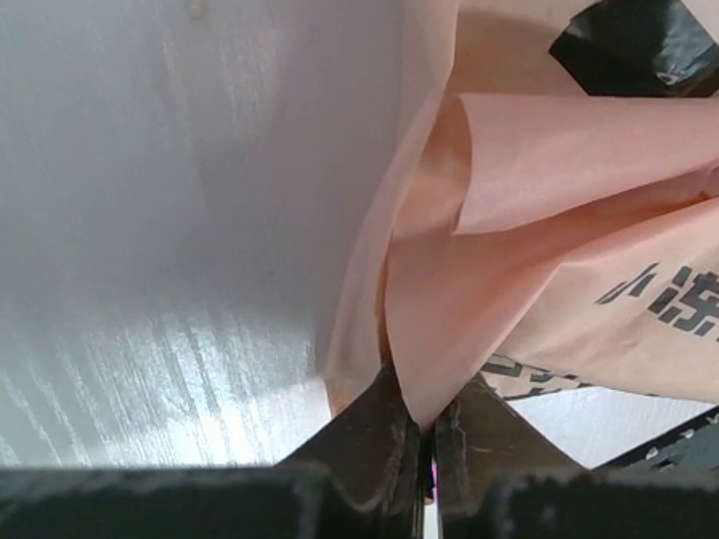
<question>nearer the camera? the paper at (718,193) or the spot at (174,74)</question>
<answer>the spot at (174,74)</answer>
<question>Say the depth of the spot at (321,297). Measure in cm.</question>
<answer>around 13.1 centimetres</answer>
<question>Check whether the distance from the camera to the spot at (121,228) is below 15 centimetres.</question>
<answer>yes</answer>
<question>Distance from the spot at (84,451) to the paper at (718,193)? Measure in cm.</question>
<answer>around 12.6 centimetres</answer>
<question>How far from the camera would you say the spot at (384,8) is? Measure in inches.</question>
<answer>around 4.1 inches</answer>
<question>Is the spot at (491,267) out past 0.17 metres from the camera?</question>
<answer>no</answer>
